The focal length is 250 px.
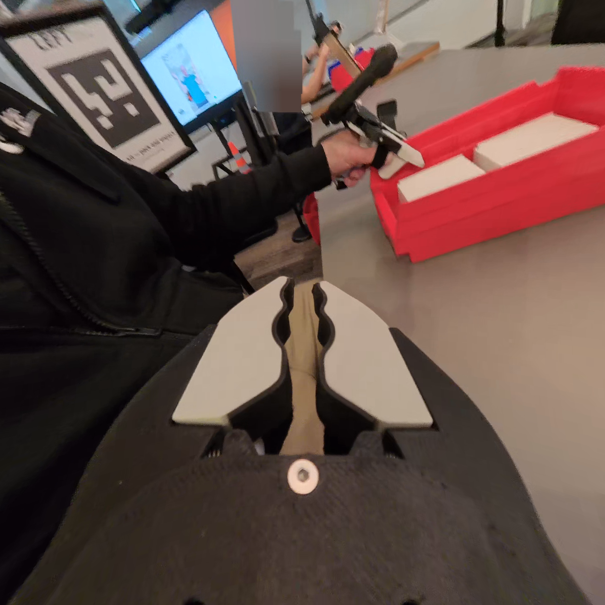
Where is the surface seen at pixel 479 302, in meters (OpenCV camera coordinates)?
(0.202, 0.000, 0.290)

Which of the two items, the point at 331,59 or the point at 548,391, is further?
the point at 331,59

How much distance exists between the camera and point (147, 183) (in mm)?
370

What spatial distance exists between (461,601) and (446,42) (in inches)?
222.12

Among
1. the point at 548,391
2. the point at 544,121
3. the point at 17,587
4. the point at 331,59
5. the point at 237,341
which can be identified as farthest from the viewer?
the point at 331,59

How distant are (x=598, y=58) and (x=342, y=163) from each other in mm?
661

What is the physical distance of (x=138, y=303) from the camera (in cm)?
24.1

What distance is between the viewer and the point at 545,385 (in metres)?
0.213

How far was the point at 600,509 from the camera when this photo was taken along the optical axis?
0.160 meters

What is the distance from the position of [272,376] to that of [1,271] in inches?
9.02

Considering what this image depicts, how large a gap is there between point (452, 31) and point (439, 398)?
5.616 metres

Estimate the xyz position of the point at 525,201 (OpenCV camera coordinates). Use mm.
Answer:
(263, -119, 300)

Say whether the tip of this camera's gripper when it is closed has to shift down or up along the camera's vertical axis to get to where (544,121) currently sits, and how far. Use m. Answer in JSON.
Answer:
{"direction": "up", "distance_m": 0.255}

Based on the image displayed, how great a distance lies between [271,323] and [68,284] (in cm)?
20.5

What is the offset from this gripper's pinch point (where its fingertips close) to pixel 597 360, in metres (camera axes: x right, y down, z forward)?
(0.244, 0.058, 0.067)

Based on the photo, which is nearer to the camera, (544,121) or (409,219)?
(409,219)

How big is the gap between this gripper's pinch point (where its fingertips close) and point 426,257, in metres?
0.289

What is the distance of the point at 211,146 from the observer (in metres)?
4.357

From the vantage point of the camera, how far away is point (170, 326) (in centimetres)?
23.8

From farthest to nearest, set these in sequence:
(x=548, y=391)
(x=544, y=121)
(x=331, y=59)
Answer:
(x=331, y=59), (x=544, y=121), (x=548, y=391)

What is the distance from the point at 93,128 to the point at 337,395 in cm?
78.8

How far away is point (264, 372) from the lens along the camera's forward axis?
0.247ft

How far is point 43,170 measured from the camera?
231mm

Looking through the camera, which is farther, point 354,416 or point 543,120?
point 543,120

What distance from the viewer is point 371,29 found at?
144.38 inches

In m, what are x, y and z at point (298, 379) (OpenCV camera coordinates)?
(-0.005, 0.103, 0.340)

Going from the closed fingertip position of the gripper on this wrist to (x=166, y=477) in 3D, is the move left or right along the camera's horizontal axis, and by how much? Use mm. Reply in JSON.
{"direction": "left", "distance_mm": 26}
